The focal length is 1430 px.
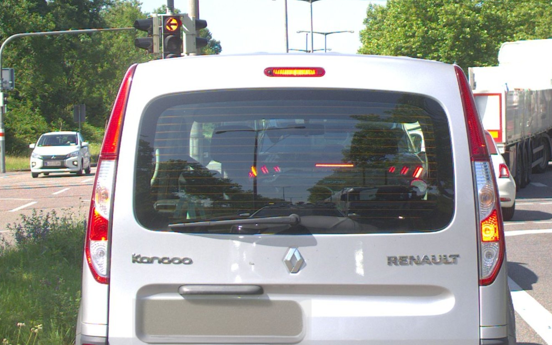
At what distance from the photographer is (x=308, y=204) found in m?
6.02

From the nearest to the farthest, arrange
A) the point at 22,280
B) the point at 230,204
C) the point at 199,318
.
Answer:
the point at 199,318, the point at 230,204, the point at 22,280

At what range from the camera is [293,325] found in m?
5.50

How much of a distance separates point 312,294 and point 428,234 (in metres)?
0.50

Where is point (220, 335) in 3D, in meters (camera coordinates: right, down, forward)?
(-0.21, 0.62, 5.46)

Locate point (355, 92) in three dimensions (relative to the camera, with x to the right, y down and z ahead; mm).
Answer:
(300, -300, 5383)

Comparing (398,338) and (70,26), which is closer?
(398,338)

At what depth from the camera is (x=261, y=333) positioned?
5.32m

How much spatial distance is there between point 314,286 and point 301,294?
0.07 meters

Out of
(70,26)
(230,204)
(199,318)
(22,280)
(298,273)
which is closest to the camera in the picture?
(298,273)

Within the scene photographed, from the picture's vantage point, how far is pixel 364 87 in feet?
17.8

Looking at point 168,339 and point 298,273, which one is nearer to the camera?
point 298,273

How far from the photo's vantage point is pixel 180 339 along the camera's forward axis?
18.4 ft

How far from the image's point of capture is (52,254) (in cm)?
1354

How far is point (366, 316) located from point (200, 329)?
2.15 ft

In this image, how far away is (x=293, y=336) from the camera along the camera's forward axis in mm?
5460

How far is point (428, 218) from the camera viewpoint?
18.0 ft

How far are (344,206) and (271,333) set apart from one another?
0.55m

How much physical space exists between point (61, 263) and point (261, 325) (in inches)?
308

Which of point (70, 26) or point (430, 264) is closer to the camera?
point (430, 264)

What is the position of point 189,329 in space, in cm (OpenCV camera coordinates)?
(-33, 60, 551)

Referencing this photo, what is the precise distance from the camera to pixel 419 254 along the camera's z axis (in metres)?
5.33

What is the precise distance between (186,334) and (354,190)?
0.83 meters
